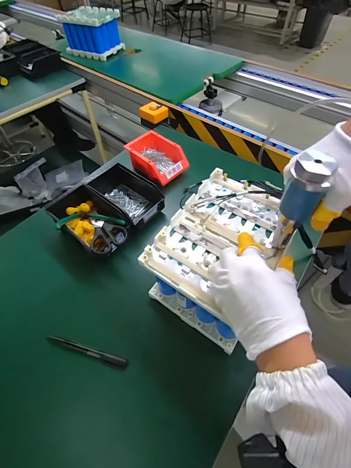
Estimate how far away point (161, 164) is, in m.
0.66
